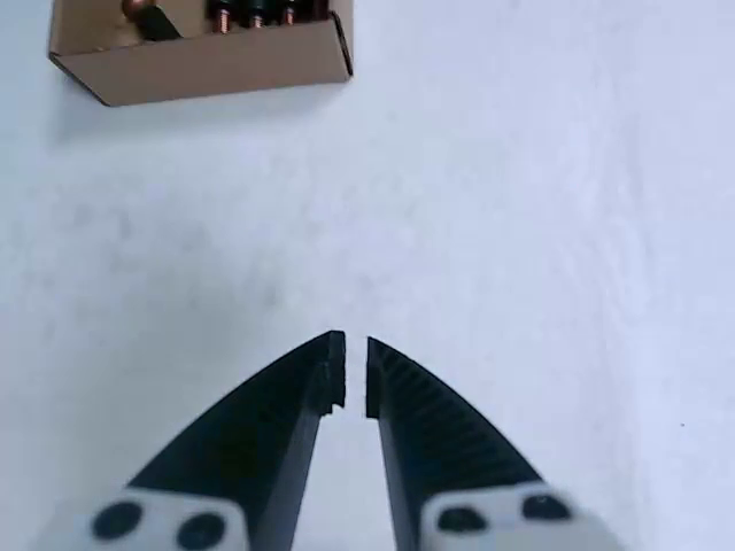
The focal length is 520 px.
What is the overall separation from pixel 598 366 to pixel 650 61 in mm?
163

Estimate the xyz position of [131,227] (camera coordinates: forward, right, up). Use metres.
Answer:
(0.288, -0.136, 0.027)

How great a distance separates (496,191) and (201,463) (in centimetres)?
21.5

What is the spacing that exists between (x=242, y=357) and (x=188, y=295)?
0.150ft

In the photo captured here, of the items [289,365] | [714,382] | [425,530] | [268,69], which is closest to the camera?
[425,530]

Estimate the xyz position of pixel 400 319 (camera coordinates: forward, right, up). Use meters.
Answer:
(0.258, 0.011, -0.022)

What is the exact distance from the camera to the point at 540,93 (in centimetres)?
27.7

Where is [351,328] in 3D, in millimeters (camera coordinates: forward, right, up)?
(259, -13, -27)

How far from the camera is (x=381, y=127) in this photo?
0.284 meters

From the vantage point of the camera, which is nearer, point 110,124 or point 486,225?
point 486,225

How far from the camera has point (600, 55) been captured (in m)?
0.277

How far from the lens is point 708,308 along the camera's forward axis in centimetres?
24.2

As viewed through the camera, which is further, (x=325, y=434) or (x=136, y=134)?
(x=136, y=134)

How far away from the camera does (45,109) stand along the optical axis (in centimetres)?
31.4

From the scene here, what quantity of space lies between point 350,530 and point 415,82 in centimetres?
23.2

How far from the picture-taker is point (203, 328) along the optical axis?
268 mm

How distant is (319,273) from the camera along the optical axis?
268 millimetres

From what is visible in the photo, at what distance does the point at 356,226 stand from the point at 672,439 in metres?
0.177

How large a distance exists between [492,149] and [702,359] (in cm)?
14.1

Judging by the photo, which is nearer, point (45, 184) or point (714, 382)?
point (714, 382)

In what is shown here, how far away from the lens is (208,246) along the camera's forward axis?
0.917ft

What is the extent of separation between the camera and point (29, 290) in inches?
11.26

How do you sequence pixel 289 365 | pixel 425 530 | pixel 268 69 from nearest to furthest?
1. pixel 425 530
2. pixel 289 365
3. pixel 268 69
